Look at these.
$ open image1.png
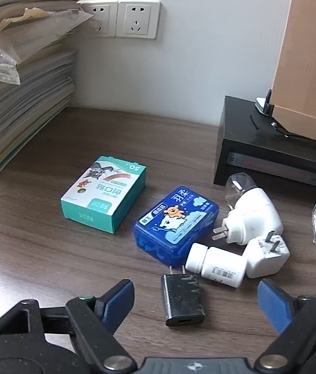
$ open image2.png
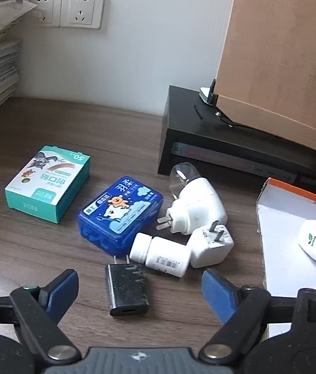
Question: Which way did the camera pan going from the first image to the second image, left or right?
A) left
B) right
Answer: B

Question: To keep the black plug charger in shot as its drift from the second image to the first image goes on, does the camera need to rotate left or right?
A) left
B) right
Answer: B

